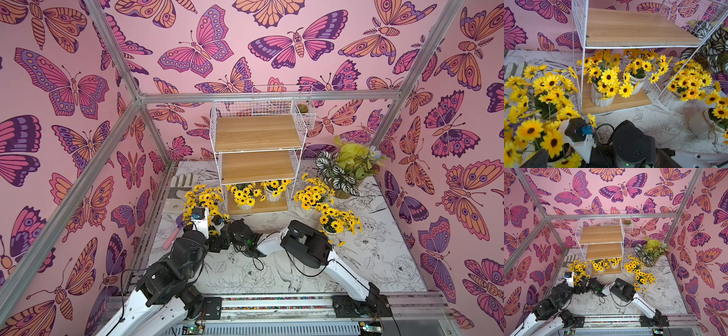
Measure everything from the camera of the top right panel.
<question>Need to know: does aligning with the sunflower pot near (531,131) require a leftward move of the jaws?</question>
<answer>yes</answer>
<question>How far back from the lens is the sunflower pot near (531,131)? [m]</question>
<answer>Approximately 0.182 m.</answer>
